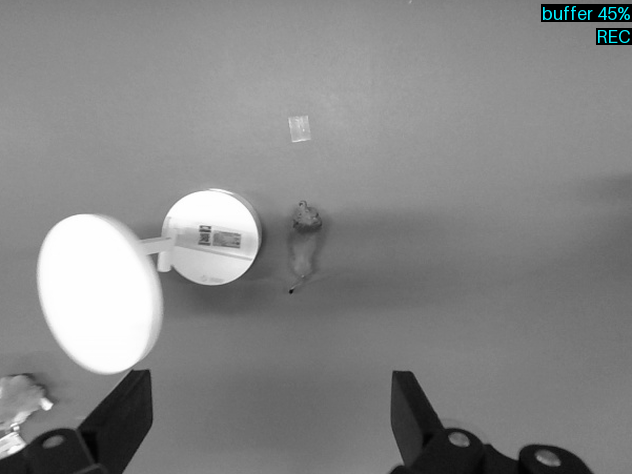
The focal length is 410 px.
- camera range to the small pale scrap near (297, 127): 19.6 inches
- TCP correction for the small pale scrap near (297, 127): right 0.3 inches and up 6.0 inches
